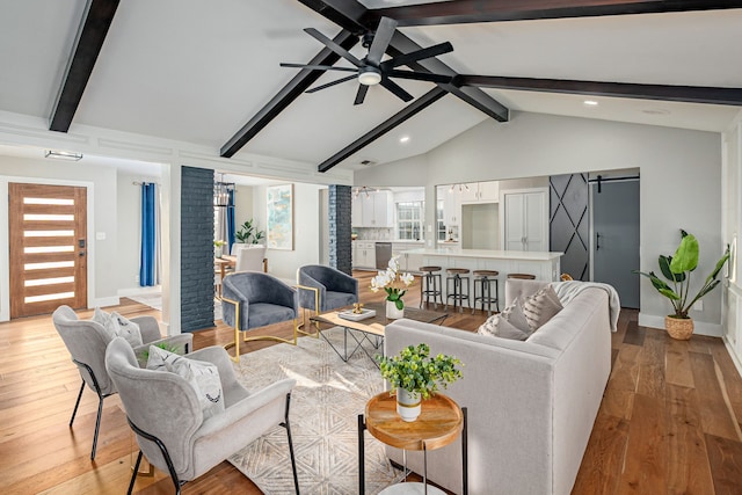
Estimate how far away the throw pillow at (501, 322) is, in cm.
223.5
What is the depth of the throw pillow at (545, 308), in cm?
248.7
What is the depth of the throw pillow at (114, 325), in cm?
244.7
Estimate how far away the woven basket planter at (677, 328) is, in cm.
448.4
